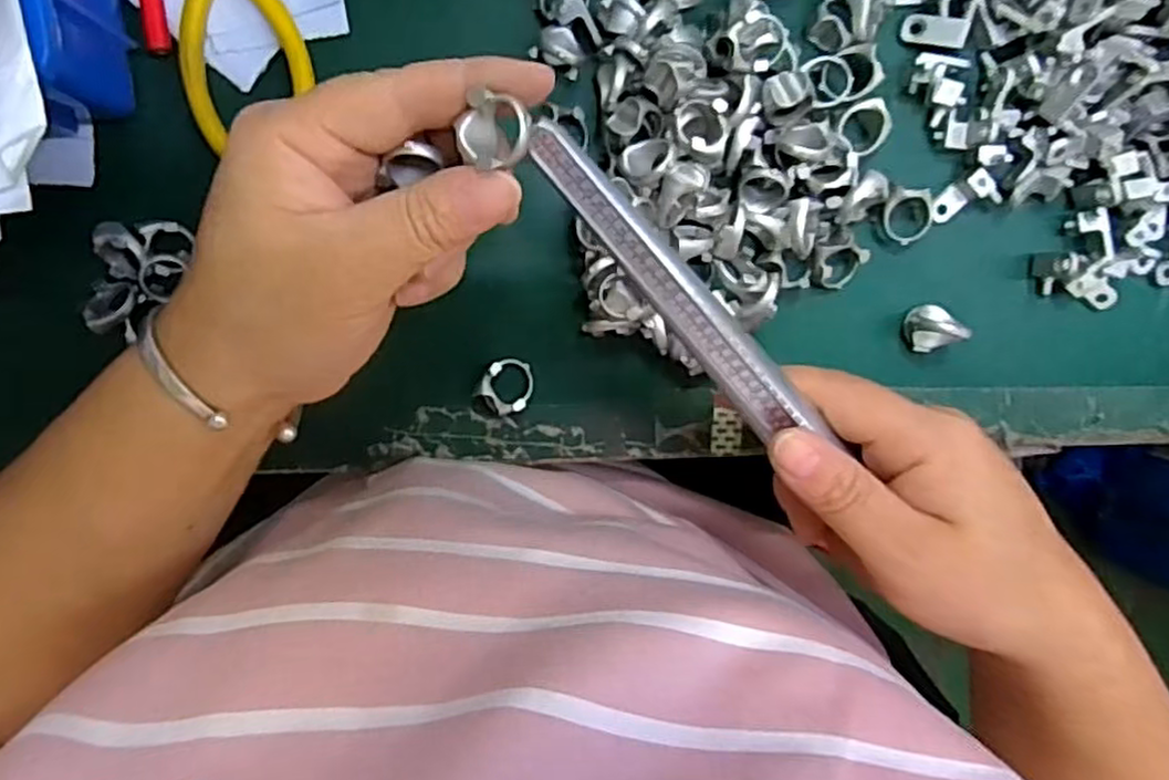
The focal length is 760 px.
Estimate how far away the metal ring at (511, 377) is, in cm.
30.9
